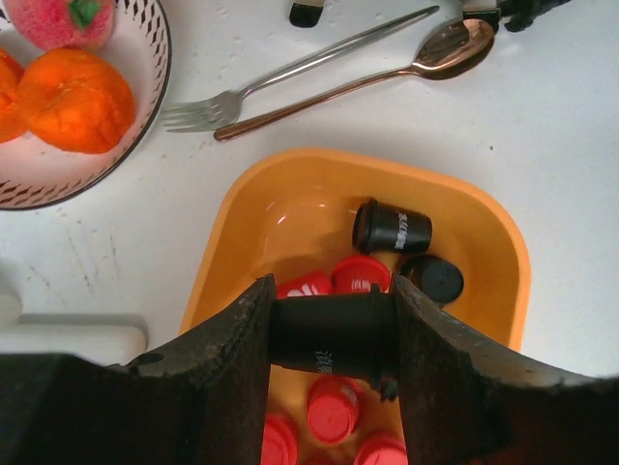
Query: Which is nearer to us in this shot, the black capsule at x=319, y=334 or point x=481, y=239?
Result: black capsule at x=319, y=334
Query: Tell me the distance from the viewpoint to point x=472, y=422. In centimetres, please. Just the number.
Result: 6.5
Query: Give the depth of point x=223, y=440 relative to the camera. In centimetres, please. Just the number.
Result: 7.6
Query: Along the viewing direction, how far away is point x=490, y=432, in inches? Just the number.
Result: 2.3
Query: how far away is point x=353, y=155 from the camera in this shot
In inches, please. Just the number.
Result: 8.0
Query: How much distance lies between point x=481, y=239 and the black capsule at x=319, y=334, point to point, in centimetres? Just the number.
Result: 12.7
